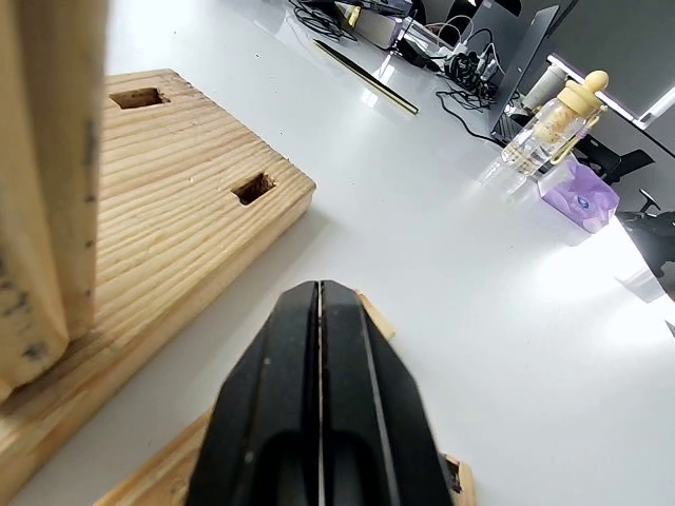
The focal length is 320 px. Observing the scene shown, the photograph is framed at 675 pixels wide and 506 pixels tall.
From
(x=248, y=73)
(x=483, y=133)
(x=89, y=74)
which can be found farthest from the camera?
(x=483, y=133)

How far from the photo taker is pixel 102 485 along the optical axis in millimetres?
102

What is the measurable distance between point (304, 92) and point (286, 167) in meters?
0.229

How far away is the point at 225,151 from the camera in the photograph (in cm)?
19.7

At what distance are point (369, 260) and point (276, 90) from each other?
246mm

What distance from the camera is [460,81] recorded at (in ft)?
3.046

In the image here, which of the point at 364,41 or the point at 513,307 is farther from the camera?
the point at 364,41

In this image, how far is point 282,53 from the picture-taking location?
1.460 ft

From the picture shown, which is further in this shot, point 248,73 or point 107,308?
point 248,73

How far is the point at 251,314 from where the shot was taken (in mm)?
165

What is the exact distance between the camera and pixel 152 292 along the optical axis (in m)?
0.121

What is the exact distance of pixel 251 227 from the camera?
0.546 ft

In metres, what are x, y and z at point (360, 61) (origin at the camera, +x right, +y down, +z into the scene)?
(0.062, -0.398, 0.609)

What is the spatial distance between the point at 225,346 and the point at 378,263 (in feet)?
0.438

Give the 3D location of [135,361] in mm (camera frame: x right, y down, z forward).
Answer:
(-71, 33, 119)

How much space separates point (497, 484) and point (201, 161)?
0.237m

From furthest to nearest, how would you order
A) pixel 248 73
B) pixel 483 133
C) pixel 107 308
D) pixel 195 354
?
pixel 483 133
pixel 248 73
pixel 195 354
pixel 107 308

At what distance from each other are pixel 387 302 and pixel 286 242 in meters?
0.080

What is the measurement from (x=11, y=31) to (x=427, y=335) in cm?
22.0

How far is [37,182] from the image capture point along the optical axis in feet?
0.191

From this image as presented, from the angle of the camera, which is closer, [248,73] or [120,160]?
[120,160]

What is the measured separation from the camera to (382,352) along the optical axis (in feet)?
0.231

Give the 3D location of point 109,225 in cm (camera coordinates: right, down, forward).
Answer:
(-8.9, -1.9, 13.1)
